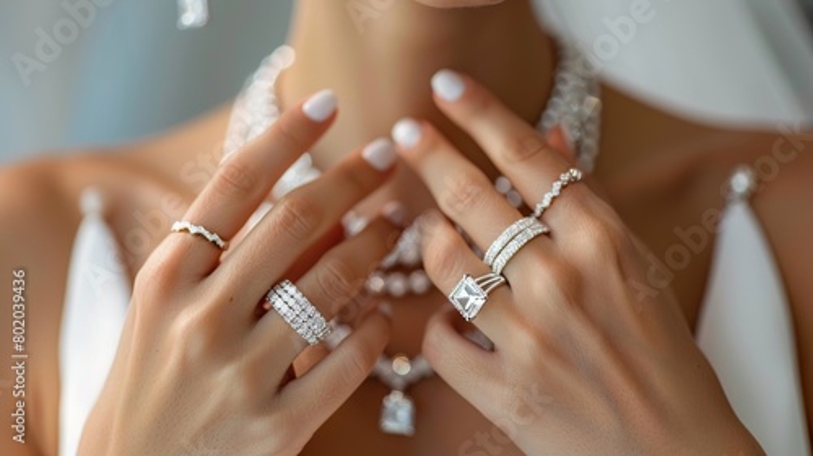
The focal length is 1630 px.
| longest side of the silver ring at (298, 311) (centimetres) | 2.0 |
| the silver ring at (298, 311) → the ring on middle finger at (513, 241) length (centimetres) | 6.3 |
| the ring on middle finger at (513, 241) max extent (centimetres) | 1.9 |
